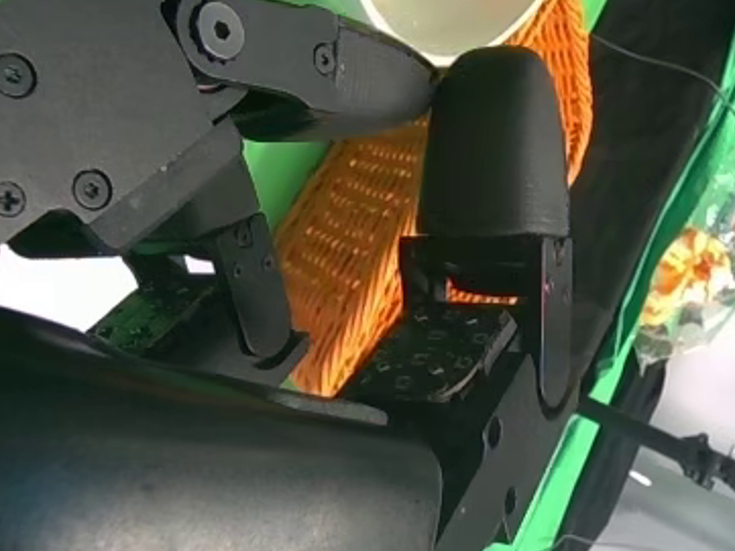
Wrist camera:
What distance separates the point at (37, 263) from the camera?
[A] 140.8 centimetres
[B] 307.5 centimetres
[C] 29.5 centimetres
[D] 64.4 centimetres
[C] 29.5 centimetres
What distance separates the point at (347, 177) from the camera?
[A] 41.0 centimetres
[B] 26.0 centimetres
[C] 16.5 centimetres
[A] 41.0 centimetres
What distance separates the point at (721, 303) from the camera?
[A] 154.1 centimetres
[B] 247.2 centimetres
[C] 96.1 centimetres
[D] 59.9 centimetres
[C] 96.1 centimetres
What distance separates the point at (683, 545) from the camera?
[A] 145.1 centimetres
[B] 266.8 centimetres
[A] 145.1 centimetres
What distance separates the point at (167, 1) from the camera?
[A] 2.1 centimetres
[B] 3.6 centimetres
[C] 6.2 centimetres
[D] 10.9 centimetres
[D] 10.9 centimetres
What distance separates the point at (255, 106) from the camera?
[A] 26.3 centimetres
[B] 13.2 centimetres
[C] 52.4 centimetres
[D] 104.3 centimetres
[B] 13.2 centimetres
